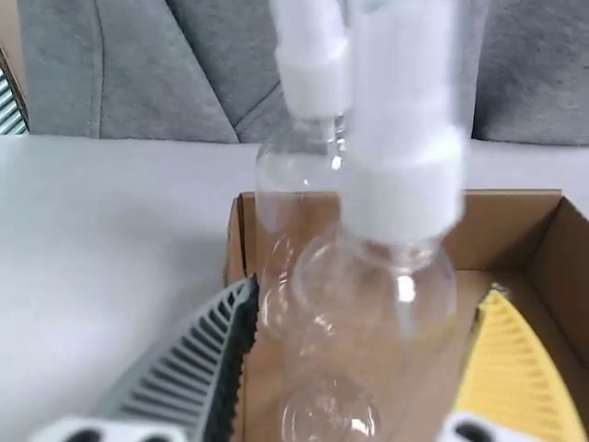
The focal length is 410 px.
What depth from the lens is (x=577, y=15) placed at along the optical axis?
0.950 feet

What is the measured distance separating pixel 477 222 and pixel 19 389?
0.785 feet

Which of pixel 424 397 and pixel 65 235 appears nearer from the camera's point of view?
pixel 424 397

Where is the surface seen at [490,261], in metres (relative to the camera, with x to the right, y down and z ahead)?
(0.117, 0.024, 0.250)

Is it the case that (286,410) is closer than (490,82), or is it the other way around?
(286,410)

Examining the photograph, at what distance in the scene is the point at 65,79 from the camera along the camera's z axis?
0.347m

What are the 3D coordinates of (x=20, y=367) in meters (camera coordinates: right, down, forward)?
(-0.125, 0.066, 0.188)

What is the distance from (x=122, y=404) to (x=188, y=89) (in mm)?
310

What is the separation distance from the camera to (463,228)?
23.7cm

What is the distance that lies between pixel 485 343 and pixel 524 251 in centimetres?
16.8

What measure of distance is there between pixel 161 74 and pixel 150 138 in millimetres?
60

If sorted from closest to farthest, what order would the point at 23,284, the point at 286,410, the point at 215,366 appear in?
the point at 215,366, the point at 286,410, the point at 23,284

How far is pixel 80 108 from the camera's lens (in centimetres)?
36.3

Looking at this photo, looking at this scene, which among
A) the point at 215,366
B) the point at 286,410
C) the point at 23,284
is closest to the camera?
the point at 215,366

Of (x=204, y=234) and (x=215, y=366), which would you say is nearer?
(x=215, y=366)

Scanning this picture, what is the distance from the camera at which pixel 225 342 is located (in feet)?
0.322

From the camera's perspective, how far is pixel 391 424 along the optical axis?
0.577ft

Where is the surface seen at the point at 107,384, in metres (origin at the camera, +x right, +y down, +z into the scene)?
(-0.083, 0.072, 0.185)

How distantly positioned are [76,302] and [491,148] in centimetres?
36.4

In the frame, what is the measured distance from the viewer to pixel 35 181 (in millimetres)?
315

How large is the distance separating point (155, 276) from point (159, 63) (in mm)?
185

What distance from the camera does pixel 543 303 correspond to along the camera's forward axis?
234 millimetres

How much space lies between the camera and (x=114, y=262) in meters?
0.249
